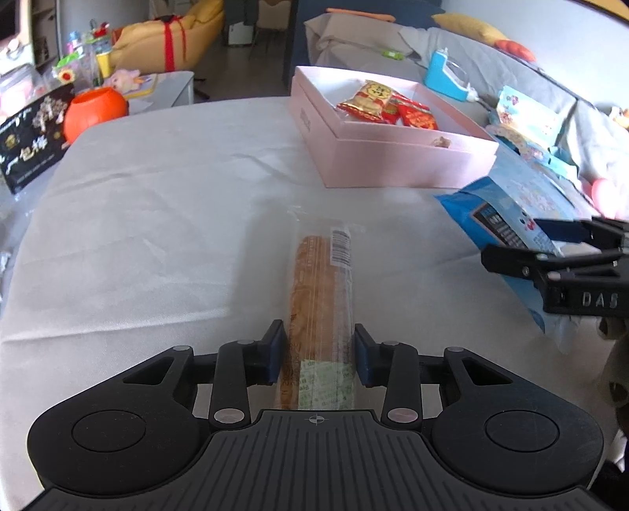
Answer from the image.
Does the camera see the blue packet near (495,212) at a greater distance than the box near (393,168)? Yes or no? no
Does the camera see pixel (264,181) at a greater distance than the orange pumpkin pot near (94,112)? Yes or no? no
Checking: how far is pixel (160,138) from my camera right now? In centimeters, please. 29.1 centimeters
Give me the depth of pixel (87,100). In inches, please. 15.4 inches
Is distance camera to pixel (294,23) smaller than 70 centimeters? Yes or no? no
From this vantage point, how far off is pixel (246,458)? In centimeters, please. 4.7 centimeters
